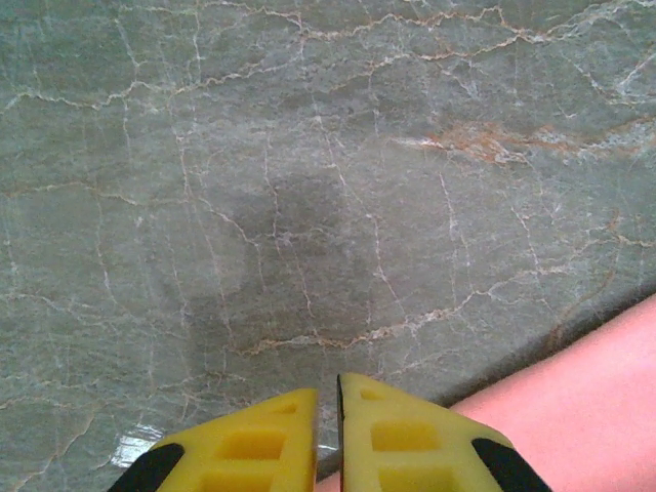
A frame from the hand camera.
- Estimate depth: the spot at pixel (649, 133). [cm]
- 11.6 cm
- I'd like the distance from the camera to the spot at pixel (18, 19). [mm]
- 99 mm
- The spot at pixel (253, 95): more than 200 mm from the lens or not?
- Nope
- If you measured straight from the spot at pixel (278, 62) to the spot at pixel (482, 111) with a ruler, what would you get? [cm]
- 5.7 cm
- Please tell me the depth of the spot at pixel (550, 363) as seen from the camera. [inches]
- 4.5 in
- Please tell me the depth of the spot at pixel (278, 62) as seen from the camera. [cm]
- 10.5 cm
